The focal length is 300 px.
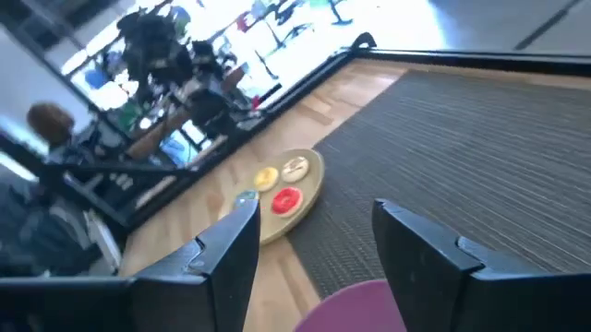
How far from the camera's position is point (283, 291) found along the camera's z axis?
0.346 meters

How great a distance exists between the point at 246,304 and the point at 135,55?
53.5 cm

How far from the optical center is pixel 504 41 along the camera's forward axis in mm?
2130

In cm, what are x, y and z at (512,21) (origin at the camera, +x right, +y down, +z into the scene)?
(165.9, -110.7, 225.9)

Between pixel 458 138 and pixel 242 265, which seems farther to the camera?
pixel 458 138

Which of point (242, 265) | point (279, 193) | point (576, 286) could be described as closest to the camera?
point (576, 286)

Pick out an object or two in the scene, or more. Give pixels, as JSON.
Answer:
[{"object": "pale-yellow plate", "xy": [309, 183]}]

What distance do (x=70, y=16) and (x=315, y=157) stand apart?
3141mm

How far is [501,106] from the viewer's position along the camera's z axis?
0.365 m

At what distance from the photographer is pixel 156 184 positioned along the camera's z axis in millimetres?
817

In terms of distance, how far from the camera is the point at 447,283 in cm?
6.3

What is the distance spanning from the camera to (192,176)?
747 millimetres

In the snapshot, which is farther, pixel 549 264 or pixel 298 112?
pixel 298 112

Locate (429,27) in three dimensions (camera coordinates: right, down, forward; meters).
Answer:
(1.346, -1.388, 2.953)

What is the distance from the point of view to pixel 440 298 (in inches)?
2.60

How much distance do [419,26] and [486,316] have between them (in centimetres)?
361.2

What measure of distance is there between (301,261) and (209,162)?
1.507 ft

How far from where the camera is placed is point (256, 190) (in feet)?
1.717
